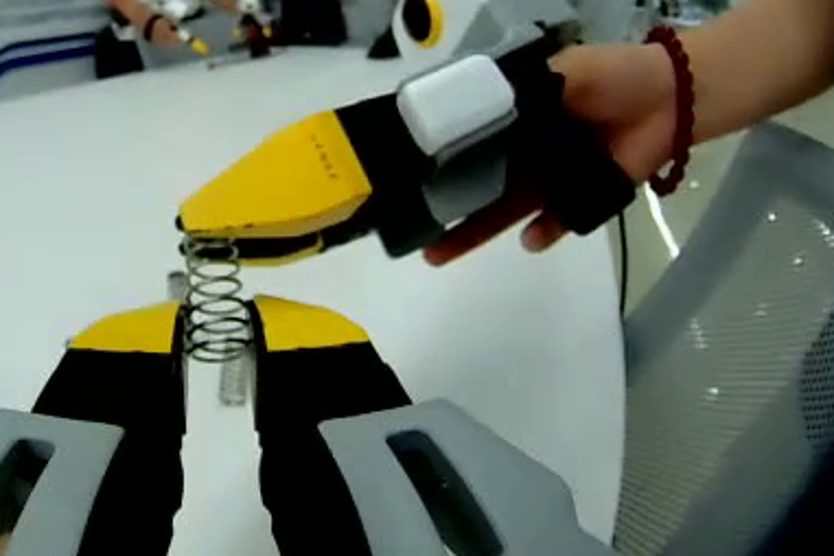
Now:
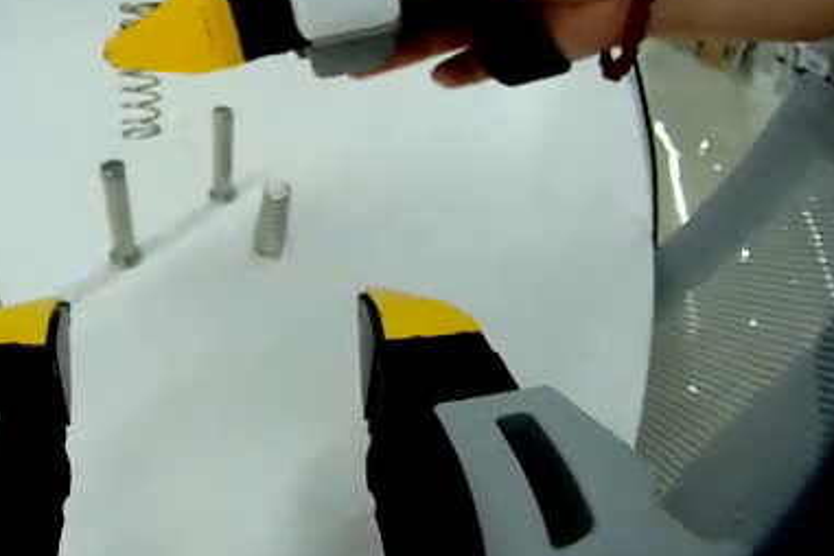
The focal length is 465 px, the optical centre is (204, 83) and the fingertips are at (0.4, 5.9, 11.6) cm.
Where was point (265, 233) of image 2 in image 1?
[231, 383]
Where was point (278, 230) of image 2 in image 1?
[243, 378]
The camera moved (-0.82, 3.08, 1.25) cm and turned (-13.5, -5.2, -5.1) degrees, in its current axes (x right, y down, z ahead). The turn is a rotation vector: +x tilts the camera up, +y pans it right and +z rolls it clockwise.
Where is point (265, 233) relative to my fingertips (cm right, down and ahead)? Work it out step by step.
Match in image 1: (231, 383)
Lens distortion: too large to triangulate
Depth ≈ 23.5 cm
Right of the camera ≈ 3.2 cm
Down from the camera ≈ 7.9 cm
Offset = (right, down, depth) − fingertips = (3.2, 7.9, 23.5) − (0.4, 5.9, 11.6) = (2.8, 2.0, 11.9) cm
Between the fingers? no
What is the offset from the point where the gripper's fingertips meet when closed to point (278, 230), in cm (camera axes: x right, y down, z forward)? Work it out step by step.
Match in image 1: (243, 378)
Lens distortion: too large to triangulate
Depth ≈ 23.6 cm
Right of the camera ≈ 3.9 cm
Down from the camera ≈ 7.8 cm
Offset = (right, down, depth) − fingertips = (3.9, 7.8, 23.6) − (0.4, 5.9, 11.6) = (3.5, 1.9, 12.0) cm
Between the fingers? no
